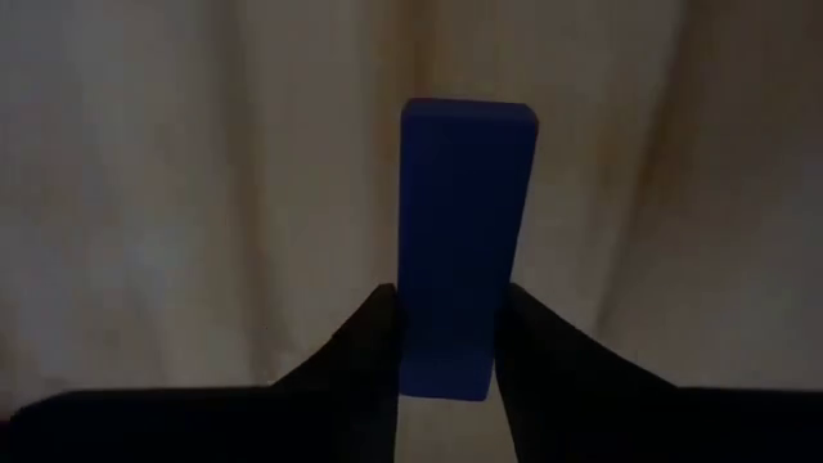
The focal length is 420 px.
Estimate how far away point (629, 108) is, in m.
0.122
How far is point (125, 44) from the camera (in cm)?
14.0
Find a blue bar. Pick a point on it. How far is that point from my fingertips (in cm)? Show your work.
Where the fingertips would meet: pixel (453, 308), depth ≈ 11.0 cm
Blue bar: pixel (467, 139), depth ≈ 7.6 cm
Forward = object depth - fingertip depth = 7.6 - 11.0 = -3.4 cm
Right of the fingertips ≈ 0.0 cm
Down from the fingertips ≈ -3.7 cm
Total distance = √(forward² + right² + down²) = √((-3.4)² + 0.0² + (-3.7)²) = 5.0 cm
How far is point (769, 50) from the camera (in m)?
0.110
